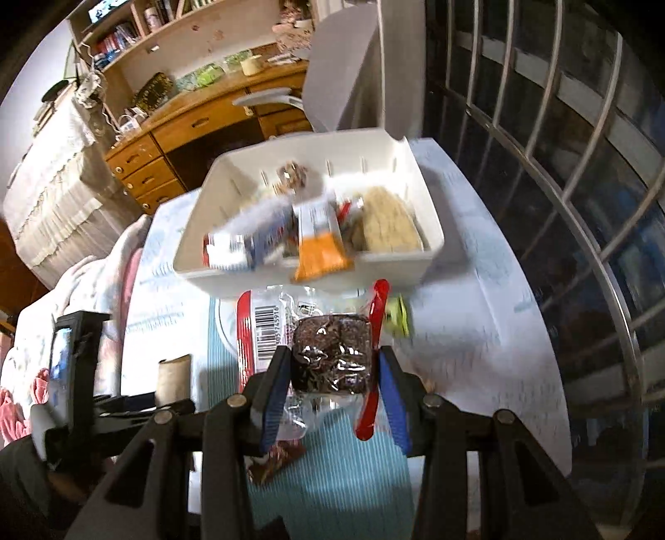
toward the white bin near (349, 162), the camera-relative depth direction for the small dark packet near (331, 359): farther
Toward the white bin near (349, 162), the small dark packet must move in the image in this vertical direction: up.
